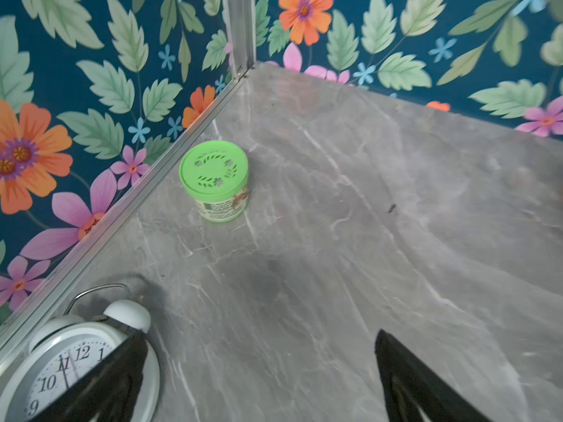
Would you say pixel (399, 161) sits under 60 cm away from the camera? Format: JSON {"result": true}
How far is pixel (21, 75) from me, looking through this camera, in cm? Format: JSON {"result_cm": 19.5}
Which is the more distant of pixel (503, 73) and pixel (74, 395)? Format: JSON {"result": "pixel (503, 73)"}
Checking: how far is pixel (449, 249) from my camera right now, in cm? Format: JSON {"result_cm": 25.7}
Need depth of pixel (534, 371) from the camera. [cm] Format: JSON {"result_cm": 20.6}
